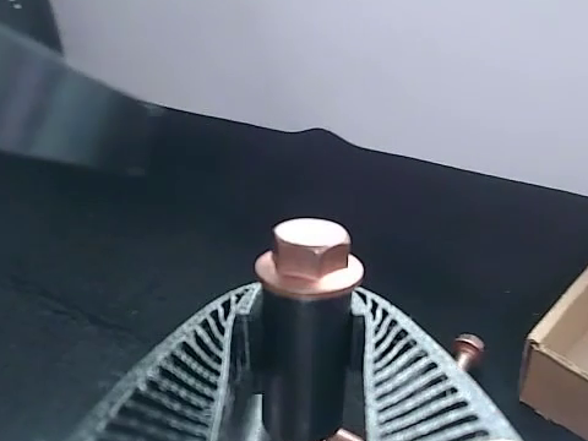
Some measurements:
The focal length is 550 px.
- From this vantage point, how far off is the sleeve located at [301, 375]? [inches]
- 4.8 inches
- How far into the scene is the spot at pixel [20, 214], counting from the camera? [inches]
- 18.6 inches
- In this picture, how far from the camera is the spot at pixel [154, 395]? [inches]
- 3.7 inches
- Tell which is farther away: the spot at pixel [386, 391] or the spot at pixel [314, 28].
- the spot at pixel [314, 28]
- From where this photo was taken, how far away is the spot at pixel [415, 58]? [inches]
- 19.0 inches
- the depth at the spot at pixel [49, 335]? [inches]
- 13.6 inches
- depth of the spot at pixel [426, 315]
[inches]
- 13.3 inches
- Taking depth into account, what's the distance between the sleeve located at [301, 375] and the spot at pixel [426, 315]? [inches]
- 9.1 inches
